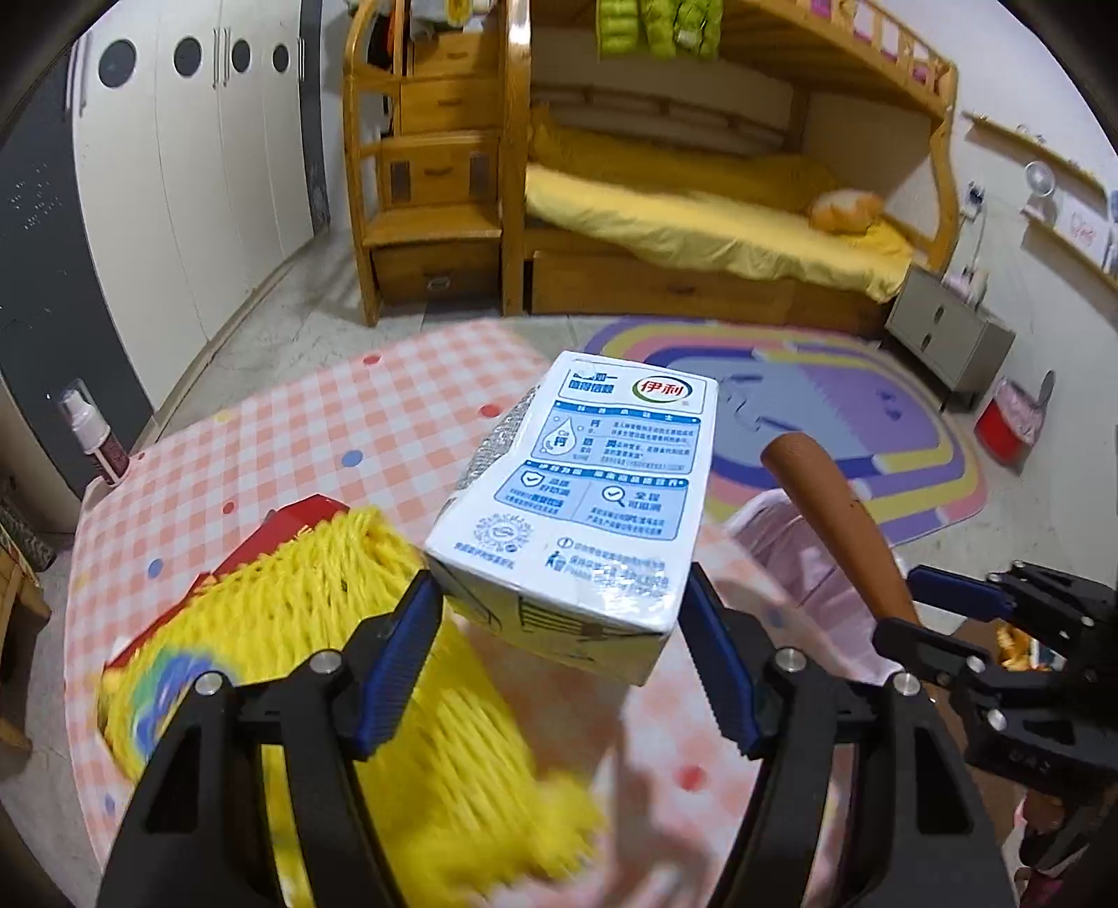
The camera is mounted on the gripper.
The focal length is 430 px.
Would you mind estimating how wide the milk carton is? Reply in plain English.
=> The estimated width of the milk carton is 64 millimeters.
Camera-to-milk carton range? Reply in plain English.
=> From the viewpoint of this photo, the milk carton is 106 millimeters away.
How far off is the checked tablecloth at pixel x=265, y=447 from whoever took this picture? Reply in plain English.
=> The estimated depth of the checked tablecloth from the camera is 256 millimeters.
